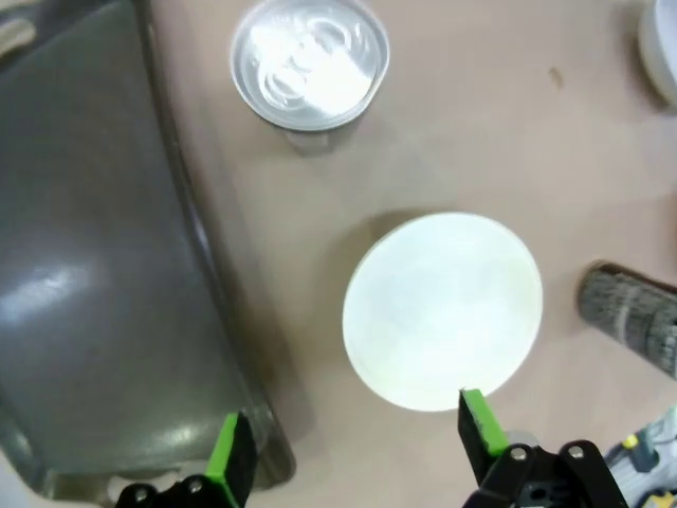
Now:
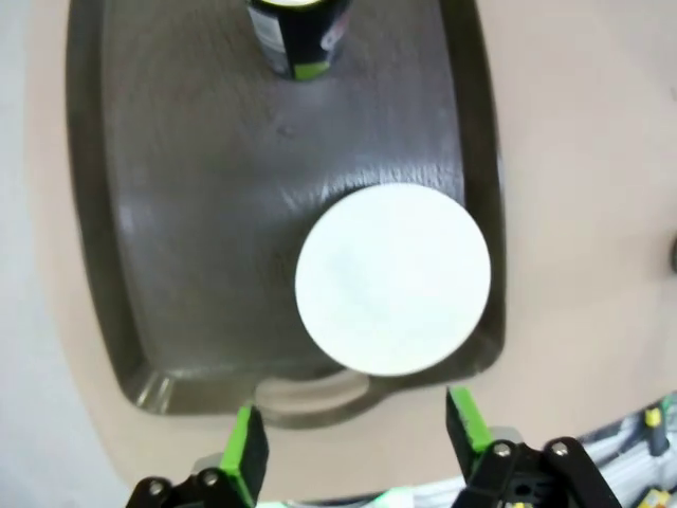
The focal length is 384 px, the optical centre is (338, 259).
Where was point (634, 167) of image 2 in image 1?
[484, 211]
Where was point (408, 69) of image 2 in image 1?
[130, 194]
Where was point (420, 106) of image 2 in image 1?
[148, 231]
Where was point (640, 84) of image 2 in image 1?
[488, 83]
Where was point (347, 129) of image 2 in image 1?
[93, 273]
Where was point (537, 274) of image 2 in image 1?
[342, 377]
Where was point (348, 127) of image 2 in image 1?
[93, 270]
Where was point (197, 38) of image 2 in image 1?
out of view
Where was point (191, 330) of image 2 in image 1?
[56, 439]
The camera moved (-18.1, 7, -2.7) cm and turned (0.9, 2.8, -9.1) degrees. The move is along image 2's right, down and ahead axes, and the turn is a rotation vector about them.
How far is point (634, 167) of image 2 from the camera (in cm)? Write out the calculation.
Same point in image 1: (484, 211)
Lens distortion: too large to triangulate
Estimated depth ≈ 26.7 cm
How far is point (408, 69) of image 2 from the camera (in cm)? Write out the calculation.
Same point in image 1: (130, 194)
Lens distortion: too large to triangulate
Estimated depth ≈ 23.6 cm
